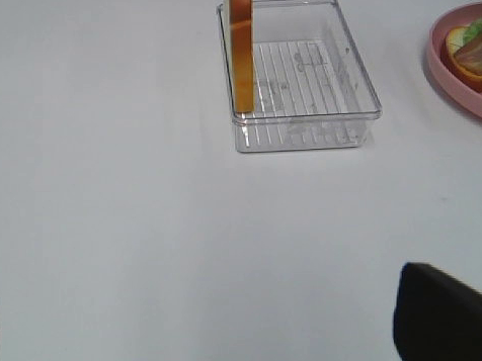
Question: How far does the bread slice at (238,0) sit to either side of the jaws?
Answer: Estimate: 4.3 cm right.

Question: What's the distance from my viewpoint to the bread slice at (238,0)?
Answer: The bread slice at (238,0) sits about 43.5 cm away.

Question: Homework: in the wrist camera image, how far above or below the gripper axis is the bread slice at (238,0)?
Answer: 5.6 cm up in the wrist view.

